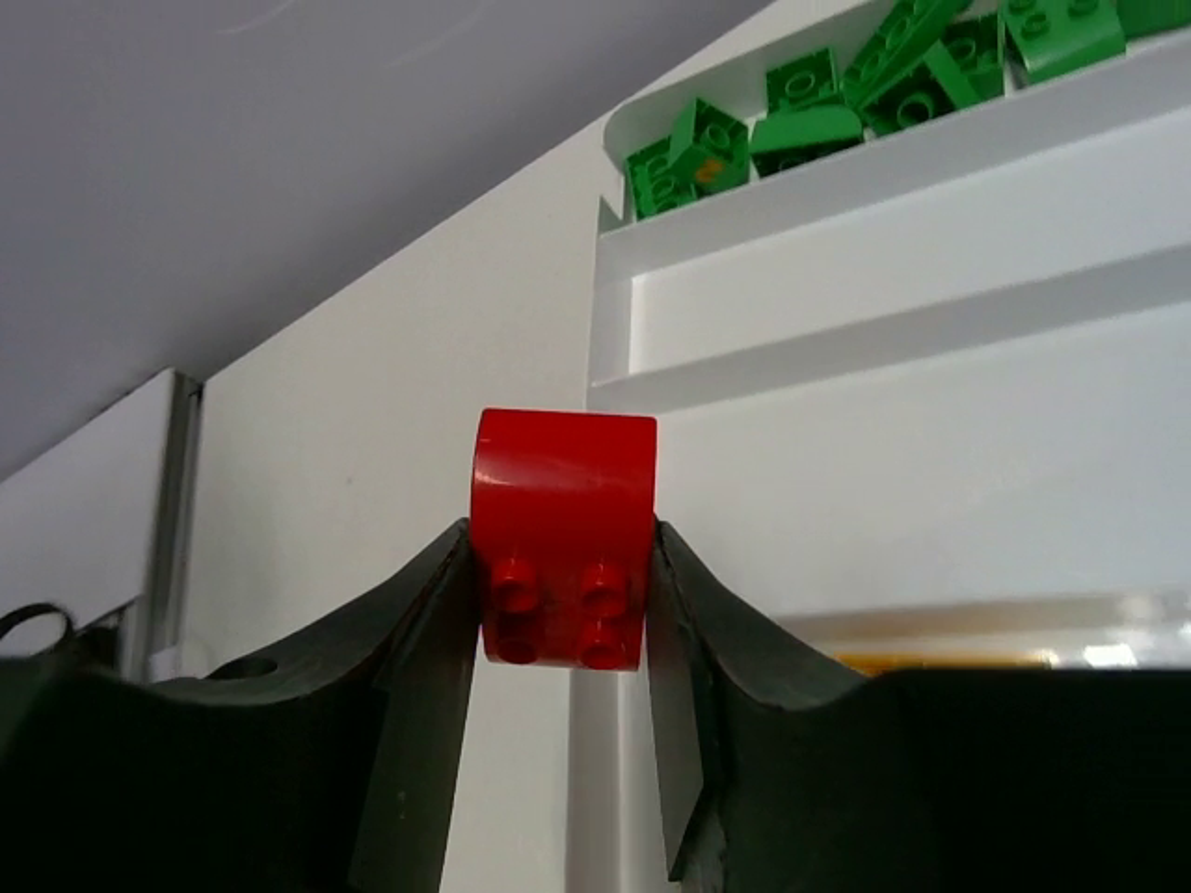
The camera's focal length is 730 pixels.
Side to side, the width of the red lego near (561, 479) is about 3.1 cm.
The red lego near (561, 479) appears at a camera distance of 12.3 cm.
